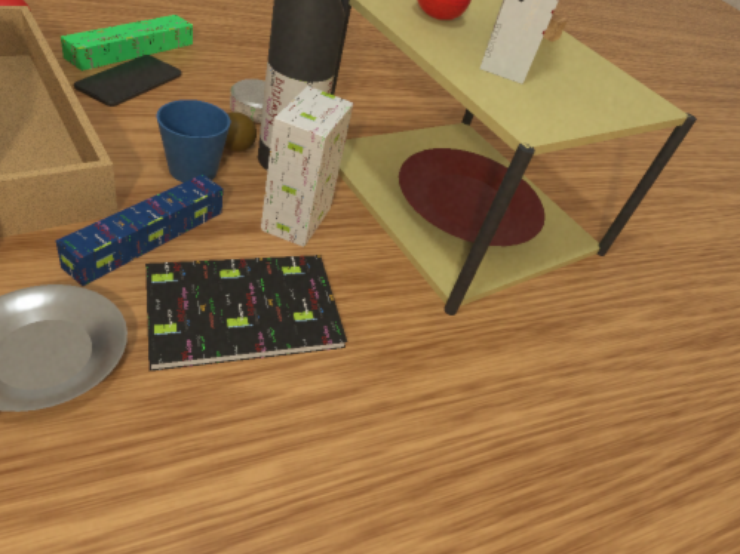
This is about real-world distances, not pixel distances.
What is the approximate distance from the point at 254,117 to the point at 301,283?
13.85 inches

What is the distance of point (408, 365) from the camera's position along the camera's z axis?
25.41 inches

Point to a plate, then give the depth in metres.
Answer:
(467,196), 0.871 metres

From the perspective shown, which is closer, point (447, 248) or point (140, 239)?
point (140, 239)

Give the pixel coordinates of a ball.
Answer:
(240, 132)

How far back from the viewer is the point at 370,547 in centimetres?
50.4

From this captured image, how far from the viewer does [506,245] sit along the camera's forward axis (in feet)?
2.56

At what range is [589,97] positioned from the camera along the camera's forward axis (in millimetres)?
667

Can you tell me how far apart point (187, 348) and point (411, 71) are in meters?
0.81

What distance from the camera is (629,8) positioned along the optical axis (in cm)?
192.6

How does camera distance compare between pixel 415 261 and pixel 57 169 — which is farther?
pixel 415 261

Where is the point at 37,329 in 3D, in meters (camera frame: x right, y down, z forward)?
(-0.319, 0.050, 0.578)

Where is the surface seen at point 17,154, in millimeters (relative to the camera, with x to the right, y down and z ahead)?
(-440, -154, 740)

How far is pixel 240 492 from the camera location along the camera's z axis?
0.52 metres

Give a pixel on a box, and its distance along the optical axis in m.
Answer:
(304, 163), 0.653 m

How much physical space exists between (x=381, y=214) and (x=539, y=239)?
242 millimetres

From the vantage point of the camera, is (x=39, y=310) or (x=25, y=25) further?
(x=25, y=25)

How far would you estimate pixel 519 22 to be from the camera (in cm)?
60.4

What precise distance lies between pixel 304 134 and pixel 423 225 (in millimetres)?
245

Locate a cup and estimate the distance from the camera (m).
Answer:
(193, 150), 0.727 m

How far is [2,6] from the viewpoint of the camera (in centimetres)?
84.0
